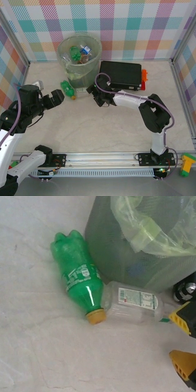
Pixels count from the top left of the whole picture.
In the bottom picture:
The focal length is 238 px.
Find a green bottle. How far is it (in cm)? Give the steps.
Position in the image: (78, 276)
Endpoints: (62, 233), (99, 322)
Span in the image = sqrt((99 - 62)^2 + (322 - 233)^2) = 96 px
Physical span: about 15.9 cm
Distance from the camera = focal length * physical span / span in the image = 238 * 15.9 / 96 = 39.4 cm
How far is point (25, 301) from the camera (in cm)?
38.2
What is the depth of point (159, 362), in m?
0.460
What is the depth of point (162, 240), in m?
0.304
